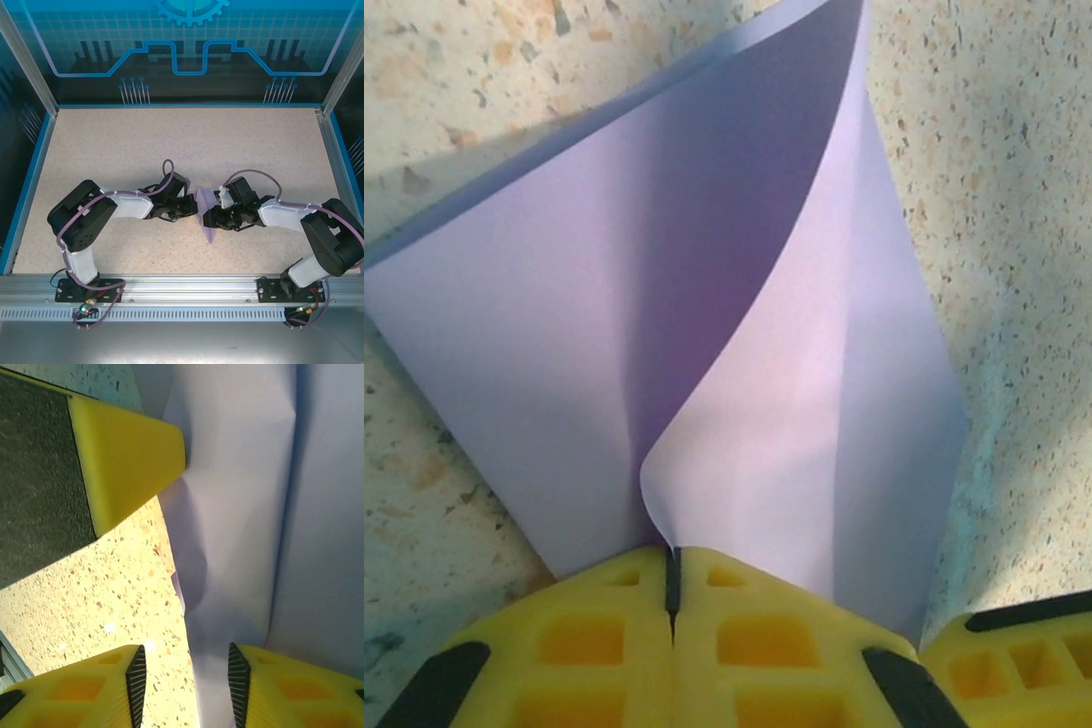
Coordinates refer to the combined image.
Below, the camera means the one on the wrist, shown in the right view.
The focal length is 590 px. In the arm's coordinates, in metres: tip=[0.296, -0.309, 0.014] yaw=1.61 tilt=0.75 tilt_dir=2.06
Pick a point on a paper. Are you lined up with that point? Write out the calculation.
Paper: pixel (606, 304)
Going straight down, the gripper lands at: (661, 572)
Error right in the image ~ -0.010 m
Error up in the image ~ 0.043 m
Image right, in the arm's axes = (cos(yaw), sin(yaw)) = (cos(1.61), sin(1.61)) = (-0.039, 0.999)
Image up, in the arm's axes = (-sin(yaw), cos(yaw)) = (-0.999, -0.039)
Move = error right * image right + error up * image up = -0.010 * (-0.039, 0.999) + 0.043 * (-0.999, -0.039) = (-0.043, -0.012) m
New position = tip + move = (0.296, -0.309) + (-0.043, -0.012) = (0.253, -0.321) m
Distance to move = sqrt((-0.043)**2 + (-0.012)**2) = 0.045 m
Lined up (within 0.02 m)? 0.045 >= 0.02, so no
